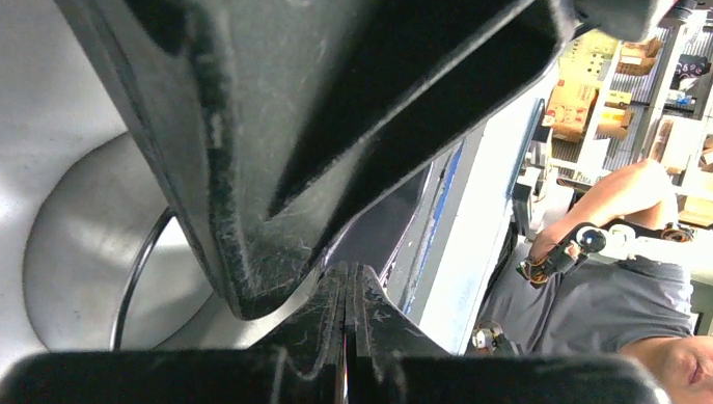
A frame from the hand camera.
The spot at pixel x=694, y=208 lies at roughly 121 inches from the camera.
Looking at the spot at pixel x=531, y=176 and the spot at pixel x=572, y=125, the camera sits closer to the spot at pixel x=531, y=176.
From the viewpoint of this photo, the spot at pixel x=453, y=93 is 3 inches away.
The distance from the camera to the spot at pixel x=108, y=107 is 3 inches.
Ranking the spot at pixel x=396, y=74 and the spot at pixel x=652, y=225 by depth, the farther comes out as the spot at pixel x=652, y=225.
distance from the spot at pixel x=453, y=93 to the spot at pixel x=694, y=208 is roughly 150 inches
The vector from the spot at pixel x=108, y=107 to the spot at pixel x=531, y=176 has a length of 32 inches.
